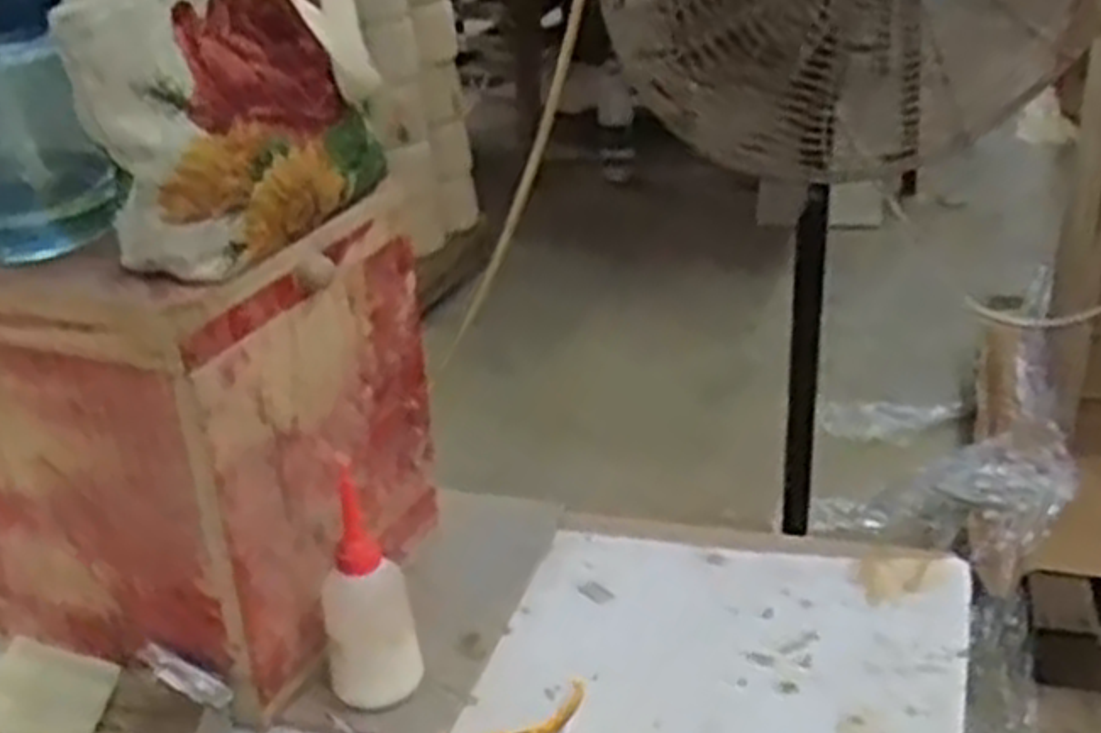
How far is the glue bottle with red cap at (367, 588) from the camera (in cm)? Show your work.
Edge pixels: (347, 465), (382, 709)
True size ≈ 16.3 cm
Size in the image = √((382 - 347)² + (709 - 465)²) = 246 px
Focal length ≈ 1270 px
Distance from the camera = focal length · true size / size in the image = 1270 · 16.3 / 246 = 84.2 cm
